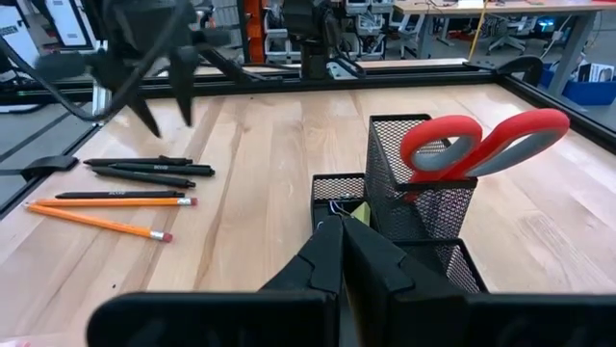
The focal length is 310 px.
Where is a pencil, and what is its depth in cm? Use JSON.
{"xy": [138, 230], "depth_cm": 30.0}
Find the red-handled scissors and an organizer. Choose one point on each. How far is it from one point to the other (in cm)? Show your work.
Red-handled scissors: at (474, 158), depth ≈ 16.3 cm
Organizer: at (426, 218), depth ≈ 22.3 cm
Offset across the image ≈ 4.0 cm
Depth offset = 22.3 - 16.3 = 6.0 cm
Total distance = √(offset across the image² + depth offset²) = √(4.0² + 6.0²) = 7.2 cm
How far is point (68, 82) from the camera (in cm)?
60.8
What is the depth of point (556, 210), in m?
0.316
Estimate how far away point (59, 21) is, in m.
3.137
